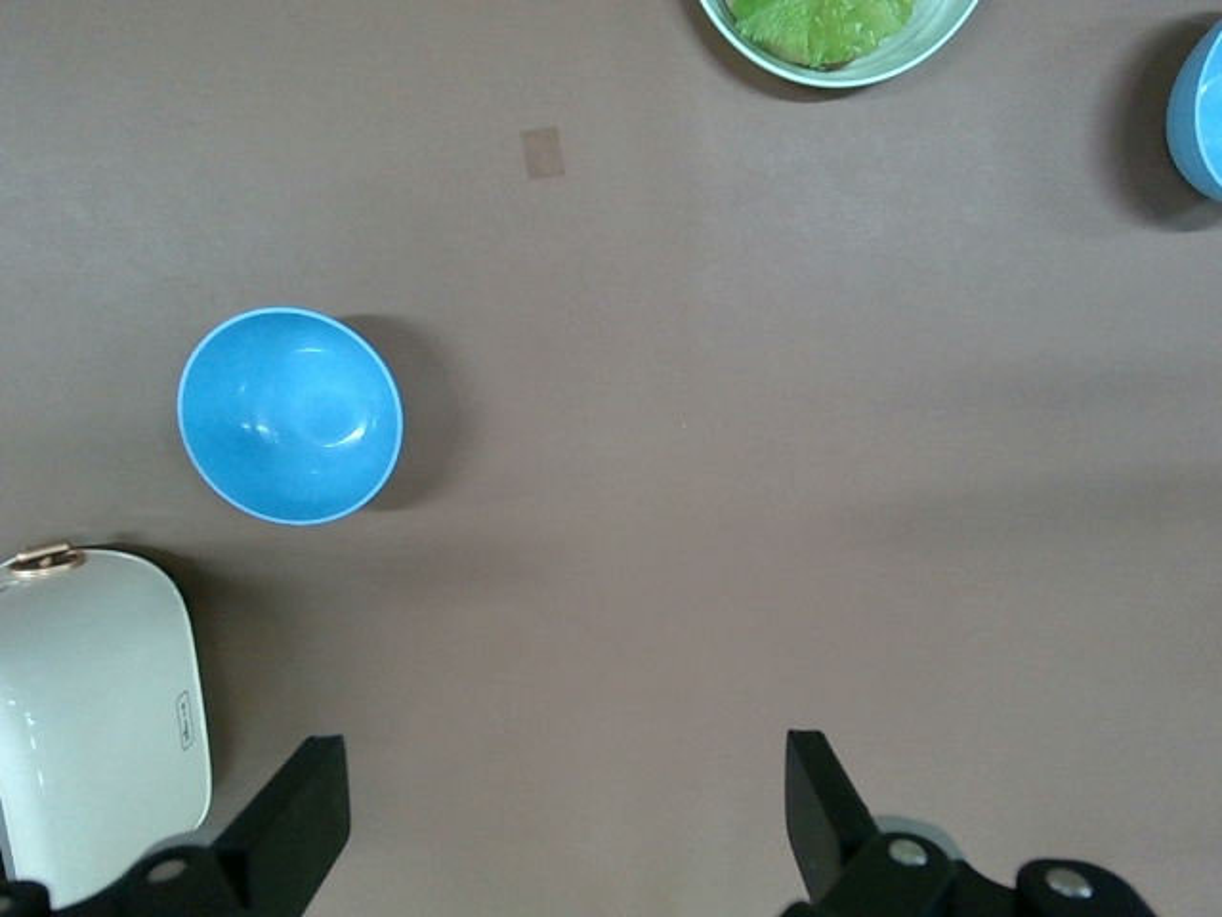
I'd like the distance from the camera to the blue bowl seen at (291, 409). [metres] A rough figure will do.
0.49

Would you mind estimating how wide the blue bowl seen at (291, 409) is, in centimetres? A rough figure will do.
13

